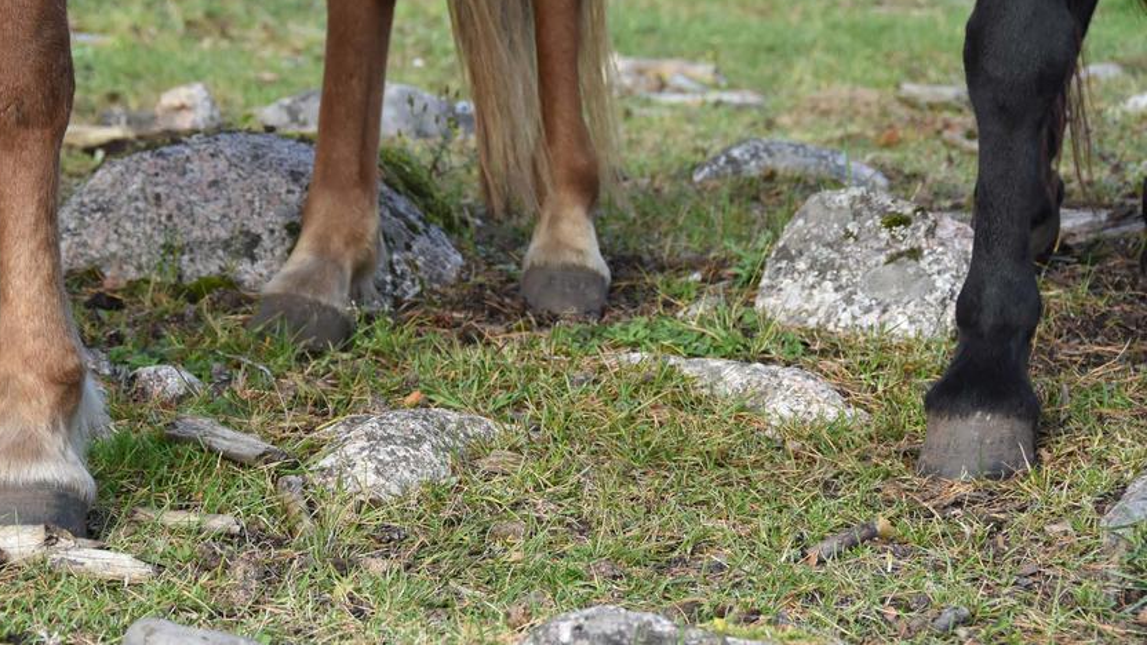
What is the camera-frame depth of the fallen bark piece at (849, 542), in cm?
484.0
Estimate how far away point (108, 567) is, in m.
4.574
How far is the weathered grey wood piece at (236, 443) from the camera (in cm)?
548.4
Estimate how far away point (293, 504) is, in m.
5.105
